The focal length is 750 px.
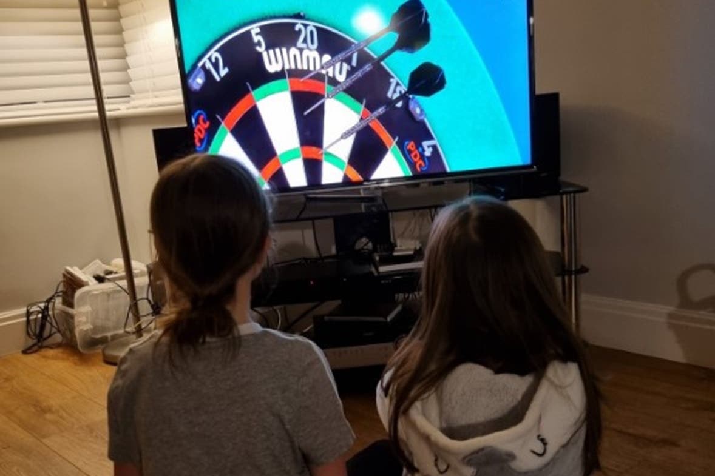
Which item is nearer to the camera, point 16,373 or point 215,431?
point 215,431

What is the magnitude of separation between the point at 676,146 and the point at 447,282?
1554 millimetres

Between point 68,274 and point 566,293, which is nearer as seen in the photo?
point 566,293

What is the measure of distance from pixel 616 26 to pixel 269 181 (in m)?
1.22

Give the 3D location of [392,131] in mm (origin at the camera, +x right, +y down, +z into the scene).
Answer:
(108, -330, 2324)

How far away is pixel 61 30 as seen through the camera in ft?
10.5

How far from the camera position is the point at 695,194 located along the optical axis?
7.64 feet

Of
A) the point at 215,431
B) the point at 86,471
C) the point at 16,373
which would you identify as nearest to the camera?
the point at 215,431

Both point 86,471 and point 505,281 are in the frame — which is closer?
point 505,281

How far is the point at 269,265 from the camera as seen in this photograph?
2.50m

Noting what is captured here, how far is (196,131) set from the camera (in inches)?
91.7

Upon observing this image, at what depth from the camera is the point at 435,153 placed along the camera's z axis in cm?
234

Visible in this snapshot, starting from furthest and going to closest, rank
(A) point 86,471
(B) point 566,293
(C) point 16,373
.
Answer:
1. (C) point 16,373
2. (B) point 566,293
3. (A) point 86,471

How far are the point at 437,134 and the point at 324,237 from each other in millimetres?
766

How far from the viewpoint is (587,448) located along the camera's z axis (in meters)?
1.11

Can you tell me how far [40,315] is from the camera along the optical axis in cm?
322

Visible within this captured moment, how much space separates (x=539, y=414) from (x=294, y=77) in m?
1.56

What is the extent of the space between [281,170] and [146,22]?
1277mm

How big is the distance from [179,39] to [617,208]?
153 centimetres

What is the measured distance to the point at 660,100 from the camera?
2.37 m

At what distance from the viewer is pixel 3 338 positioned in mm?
3121

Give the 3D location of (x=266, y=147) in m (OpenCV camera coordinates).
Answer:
(-0.28, -0.28, 2.32)

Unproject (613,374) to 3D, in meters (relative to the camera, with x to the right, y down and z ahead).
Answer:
(0.81, 0.43, 2.37)
